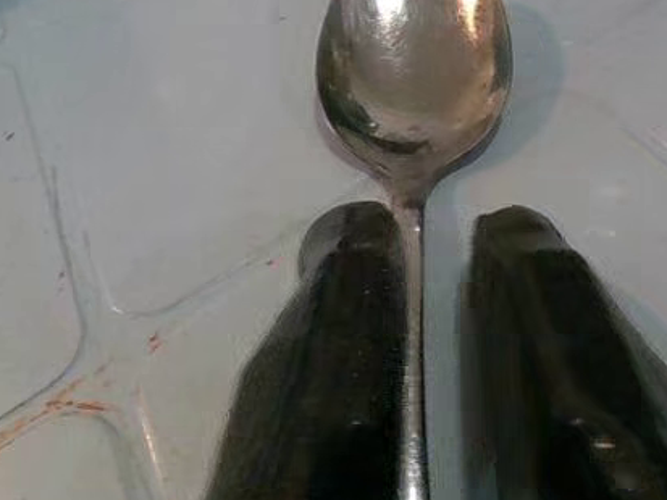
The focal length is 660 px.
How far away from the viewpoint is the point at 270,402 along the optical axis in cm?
6.8

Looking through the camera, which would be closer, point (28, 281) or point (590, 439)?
point (590, 439)

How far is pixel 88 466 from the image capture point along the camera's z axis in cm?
9.8

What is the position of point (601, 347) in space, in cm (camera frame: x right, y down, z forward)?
(2.9, 1.0, 6.9)

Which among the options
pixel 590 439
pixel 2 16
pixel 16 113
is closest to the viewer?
pixel 590 439

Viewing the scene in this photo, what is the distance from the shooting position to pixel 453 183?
0.122m

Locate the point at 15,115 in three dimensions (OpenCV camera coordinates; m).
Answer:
(-0.070, -0.030, 0.149)

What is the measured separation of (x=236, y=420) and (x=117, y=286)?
0.052m

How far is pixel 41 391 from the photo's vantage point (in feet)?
0.351

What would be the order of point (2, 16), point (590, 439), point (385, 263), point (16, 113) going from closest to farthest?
point (590, 439)
point (385, 263)
point (16, 113)
point (2, 16)

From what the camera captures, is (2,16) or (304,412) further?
(2,16)

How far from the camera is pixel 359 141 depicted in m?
0.124

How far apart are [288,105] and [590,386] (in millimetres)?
91

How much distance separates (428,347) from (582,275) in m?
0.028

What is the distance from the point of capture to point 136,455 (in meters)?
0.098

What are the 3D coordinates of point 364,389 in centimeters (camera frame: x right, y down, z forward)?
(0.3, 1.4, 6.5)

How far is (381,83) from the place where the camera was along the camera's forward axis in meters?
0.121

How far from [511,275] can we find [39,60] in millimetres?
132

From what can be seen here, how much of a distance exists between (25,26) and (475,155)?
0.124 meters

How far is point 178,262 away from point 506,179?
2.38 inches

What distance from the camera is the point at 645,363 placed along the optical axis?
2.75 inches

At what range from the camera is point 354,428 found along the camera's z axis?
63 millimetres

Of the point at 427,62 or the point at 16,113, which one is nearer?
the point at 427,62
